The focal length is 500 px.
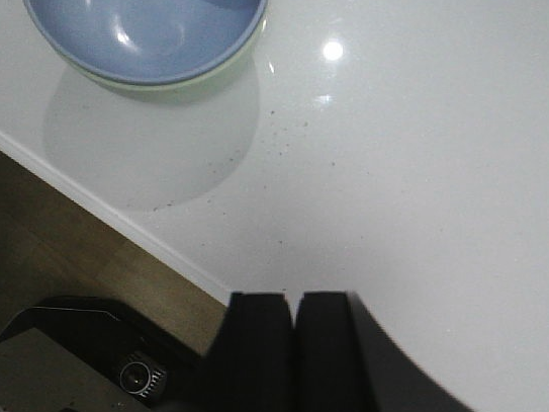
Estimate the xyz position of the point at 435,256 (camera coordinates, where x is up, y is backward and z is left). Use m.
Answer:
(-0.031, -0.306, -0.099)

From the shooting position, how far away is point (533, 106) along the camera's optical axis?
332mm

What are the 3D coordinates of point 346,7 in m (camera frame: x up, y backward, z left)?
(0.141, -0.351, -0.051)

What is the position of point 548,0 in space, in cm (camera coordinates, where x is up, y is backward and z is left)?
(14.7, -35.4, -19.7)

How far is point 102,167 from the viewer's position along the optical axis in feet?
1.05

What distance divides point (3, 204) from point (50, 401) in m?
0.56

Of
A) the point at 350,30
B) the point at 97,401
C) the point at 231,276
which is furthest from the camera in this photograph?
the point at 97,401

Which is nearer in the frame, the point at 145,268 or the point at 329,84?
the point at 329,84

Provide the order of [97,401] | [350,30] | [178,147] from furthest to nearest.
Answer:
[97,401] → [350,30] → [178,147]

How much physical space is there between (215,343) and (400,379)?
0.03m

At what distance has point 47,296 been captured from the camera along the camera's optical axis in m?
1.05

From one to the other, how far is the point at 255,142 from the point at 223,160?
0.02 metres

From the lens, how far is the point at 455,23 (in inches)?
13.71

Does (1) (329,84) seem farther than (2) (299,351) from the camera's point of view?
Yes

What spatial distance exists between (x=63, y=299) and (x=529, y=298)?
94.6 cm

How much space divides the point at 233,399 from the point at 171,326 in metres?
1.00

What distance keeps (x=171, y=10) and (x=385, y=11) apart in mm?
149

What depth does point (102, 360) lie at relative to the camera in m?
0.93

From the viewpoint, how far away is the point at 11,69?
1.105ft

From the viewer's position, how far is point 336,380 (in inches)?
3.39

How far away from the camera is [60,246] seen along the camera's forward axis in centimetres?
108.1

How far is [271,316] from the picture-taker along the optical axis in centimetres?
10.1

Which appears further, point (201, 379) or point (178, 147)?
point (178, 147)
